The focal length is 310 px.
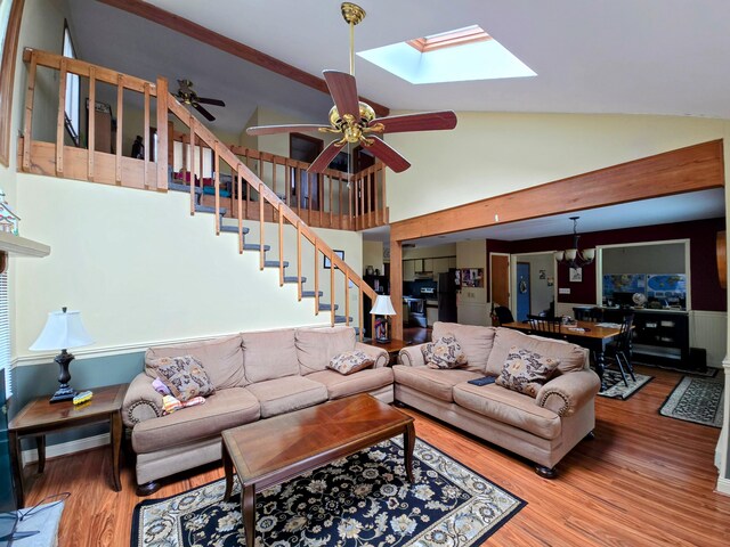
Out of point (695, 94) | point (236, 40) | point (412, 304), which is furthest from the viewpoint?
point (412, 304)

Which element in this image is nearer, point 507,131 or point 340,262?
point 507,131

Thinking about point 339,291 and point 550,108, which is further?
point 339,291

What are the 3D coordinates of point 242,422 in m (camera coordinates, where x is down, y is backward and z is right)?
(1.19, -2.47, -0.98)

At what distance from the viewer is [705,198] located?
138 inches

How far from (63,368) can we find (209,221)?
1746 mm

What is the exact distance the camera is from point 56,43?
345 centimetres

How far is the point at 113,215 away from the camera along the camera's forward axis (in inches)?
113

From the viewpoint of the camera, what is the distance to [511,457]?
2.54 metres

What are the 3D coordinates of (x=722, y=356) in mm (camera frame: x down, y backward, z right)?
(1285, -4777, 5558)

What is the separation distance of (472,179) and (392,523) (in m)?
3.59

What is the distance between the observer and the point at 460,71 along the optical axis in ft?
9.34

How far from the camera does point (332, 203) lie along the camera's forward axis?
6.00 meters

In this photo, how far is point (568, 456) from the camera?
255 centimetres

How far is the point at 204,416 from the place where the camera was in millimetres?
2316

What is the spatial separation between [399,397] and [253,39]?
4466mm

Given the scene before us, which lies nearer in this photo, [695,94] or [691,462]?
[695,94]

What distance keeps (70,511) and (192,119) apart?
11.3 feet

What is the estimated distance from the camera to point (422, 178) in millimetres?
4656

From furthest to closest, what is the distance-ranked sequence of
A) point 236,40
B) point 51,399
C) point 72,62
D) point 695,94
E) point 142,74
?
point 142,74 → point 236,40 → point 72,62 → point 51,399 → point 695,94

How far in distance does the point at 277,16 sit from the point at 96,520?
4.17 meters

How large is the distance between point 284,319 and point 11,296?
227cm

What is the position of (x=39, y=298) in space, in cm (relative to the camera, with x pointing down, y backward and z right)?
(20, -256, -271)
